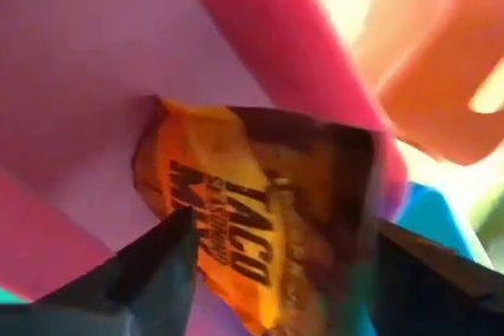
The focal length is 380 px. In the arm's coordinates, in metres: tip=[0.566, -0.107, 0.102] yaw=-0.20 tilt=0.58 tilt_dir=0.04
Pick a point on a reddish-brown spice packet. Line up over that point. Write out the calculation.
Reddish-brown spice packet: pixel (259, 228)
Spot straight below the gripper: (167, 163)
Error right in the image ≈ -0.006 m, ignoring height (the point only appears right of the landing spot because of the viewpoint)
Error up in the image ≈ 0.000 m
Image right, in the arm's axes = (cos(yaw), sin(yaw)) = (cos(-0.20), sin(-0.20)) = (0.980, -0.199)
Image up, in the arm's axes = (-sin(yaw), cos(yaw)) = (0.199, 0.980)
Move = error right * image right + error up * image up = -0.006 * (0.980, -0.199) + 0.000 * (0.199, 0.980) = (-0.006, 0.001) m
Target = tip + move = (0.566, -0.107) + (-0.006, 0.001) = (0.560, -0.106) m
Distance to move = sqrt((-0.006)^2 + 0.001^2) = 0.006 m
Lined up before moving (within 0.02 m)? 0.006 < 0.02, so yes
